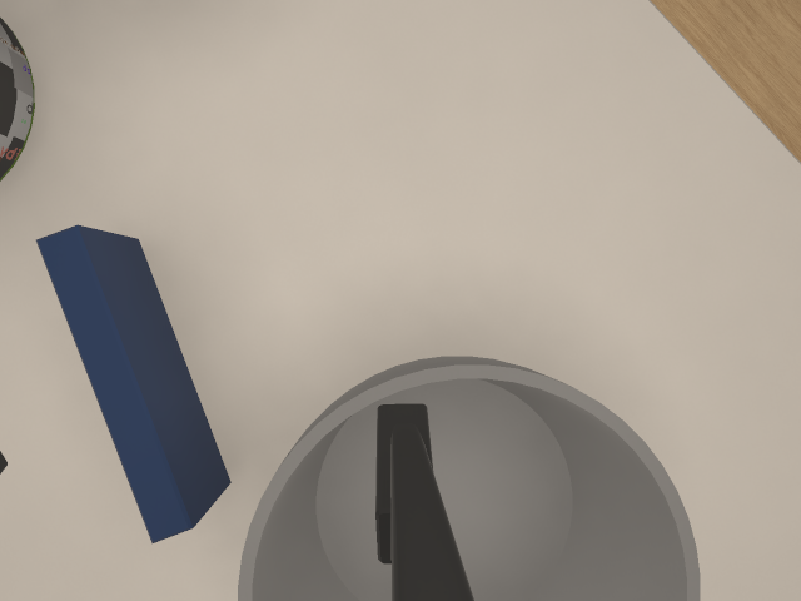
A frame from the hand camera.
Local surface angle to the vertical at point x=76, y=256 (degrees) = 89
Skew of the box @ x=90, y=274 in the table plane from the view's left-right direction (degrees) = 70
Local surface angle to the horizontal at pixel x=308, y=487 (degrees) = 74
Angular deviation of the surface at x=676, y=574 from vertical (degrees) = 0
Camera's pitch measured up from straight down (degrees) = 2
